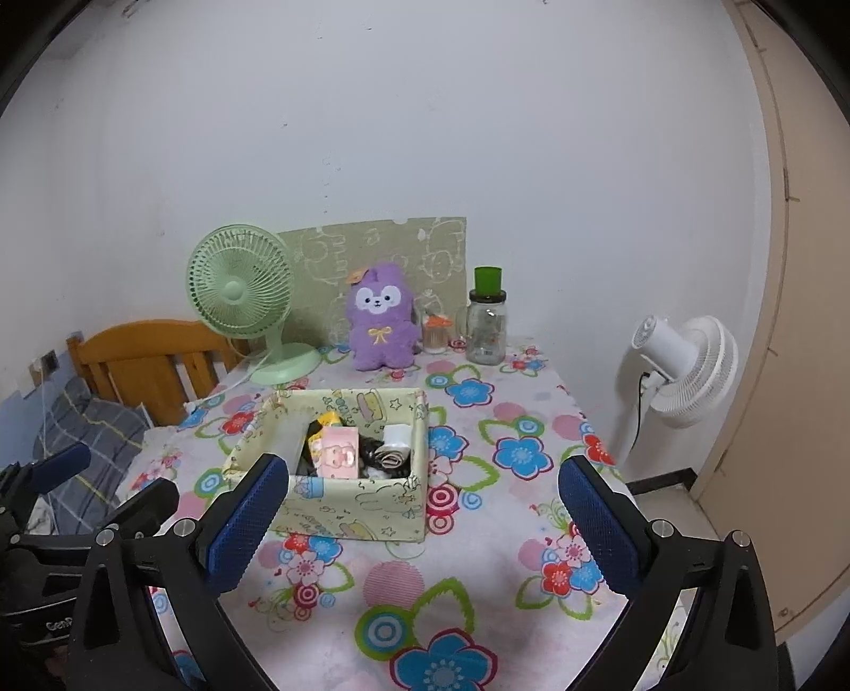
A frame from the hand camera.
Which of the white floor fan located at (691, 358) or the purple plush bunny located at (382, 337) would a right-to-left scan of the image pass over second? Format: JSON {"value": "the purple plush bunny"}
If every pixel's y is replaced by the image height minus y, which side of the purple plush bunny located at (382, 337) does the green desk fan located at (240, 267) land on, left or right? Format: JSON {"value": "left"}
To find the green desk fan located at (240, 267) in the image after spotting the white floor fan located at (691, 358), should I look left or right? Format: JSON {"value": "left"}
